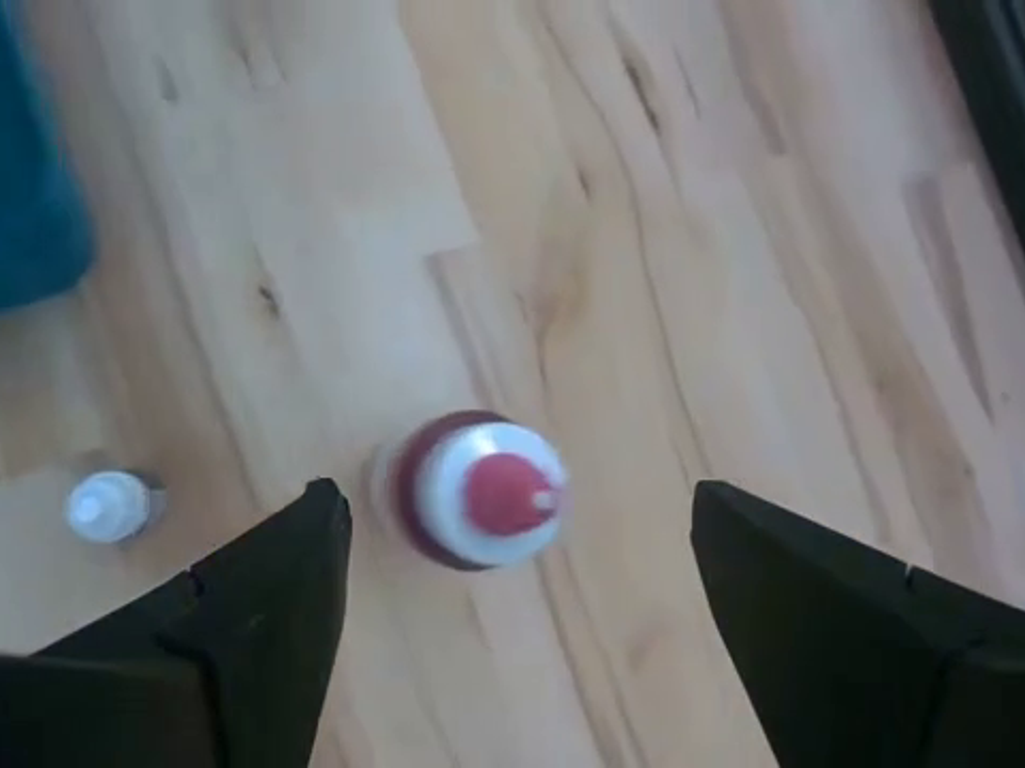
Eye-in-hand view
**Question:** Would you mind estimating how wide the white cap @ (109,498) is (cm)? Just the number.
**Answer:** 2.0

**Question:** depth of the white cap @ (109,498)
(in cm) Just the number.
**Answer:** 16.6

